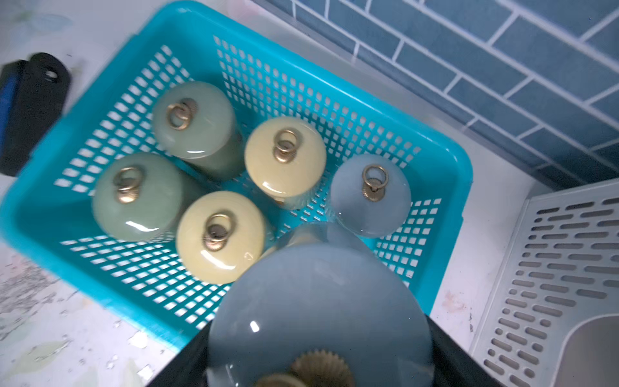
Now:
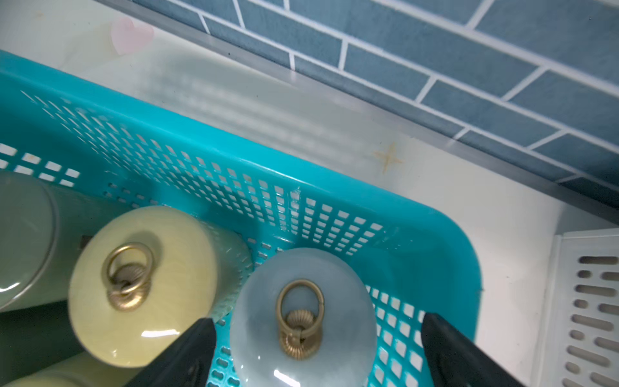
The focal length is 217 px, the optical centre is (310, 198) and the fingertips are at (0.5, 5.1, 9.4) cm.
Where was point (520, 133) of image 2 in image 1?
[512, 125]
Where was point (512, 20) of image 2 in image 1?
[515, 43]
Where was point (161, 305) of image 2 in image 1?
[301, 165]
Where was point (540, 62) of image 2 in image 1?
[528, 73]
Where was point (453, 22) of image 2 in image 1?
[479, 39]
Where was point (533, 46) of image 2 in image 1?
[525, 62]
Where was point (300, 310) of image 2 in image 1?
[374, 179]
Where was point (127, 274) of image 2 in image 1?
[285, 144]
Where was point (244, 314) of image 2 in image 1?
[343, 175]
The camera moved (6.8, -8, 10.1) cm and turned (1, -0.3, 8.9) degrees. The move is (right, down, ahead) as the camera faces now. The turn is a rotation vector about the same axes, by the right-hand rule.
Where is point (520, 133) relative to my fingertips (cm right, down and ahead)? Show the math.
In image 1: (512, 125)
Lens distortion: small
With the camera's turn undone = (512, 125) rotated by (-1, 0.3, -8.9) degrees = (499, 99)
Shift in y = 99 - 133 = -34 px
Pixels from centre = 99 - 198 = -99 px
Depth = (focal length · move down - pixels from centre · move ahead) / shift = (217 · (-8) - (-99) · 10.1) / (-34) = (-1736 - (-999.9)) / (-34) = -736.1 / (-34) = 21.7 cm
Right of the camera ≈ 21.1 cm
Down from the camera ≈ -6.2 cm
From the fingertips = (right, down, depth) - fingertips = (21.1, -6.2, 21.7) - (0.5, 5.1, 9.4) = (20.6, -11.3, 12.3) cm
Would closing now pinch that exact spot? no
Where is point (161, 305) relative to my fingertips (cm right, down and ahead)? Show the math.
In image 1: (301, 165)
Lens distortion: small
With the camera's turn undone = (301, 165) rotated by (-1, 0.3, -8.9) degrees = (297, 171)
Shift in x = 297 - 161 = 136 px
Pixels from centre = 297 - 310 = -13 px
Depth = (focal length · move right - pixels from centre · move ahead) / shift = (217 · 6.8 - (-13) · 10.1) / 136 = (1475.6 - (-131.3)) / 136 = 1606.9 / 136 = 11.8 cm
Right of the camera ≈ -8.1 cm
Down from the camera ≈ 5.4 cm
From the fingertips = (right, down, depth) - fingertips = (-8.1, 5.4, 11.8) - (0.5, 5.1, 9.4) = (-8.6, 0.3, 2.4) cm
Would closing now pinch that exact spot? no
